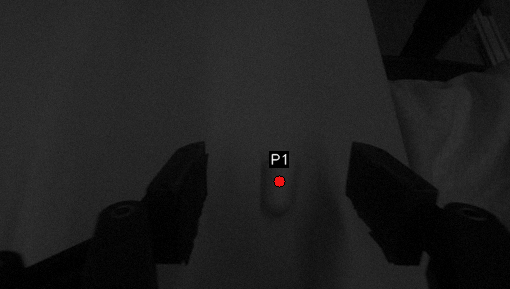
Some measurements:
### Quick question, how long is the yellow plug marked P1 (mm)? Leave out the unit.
26

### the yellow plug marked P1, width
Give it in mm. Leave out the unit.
12

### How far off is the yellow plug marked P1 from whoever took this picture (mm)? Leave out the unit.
109

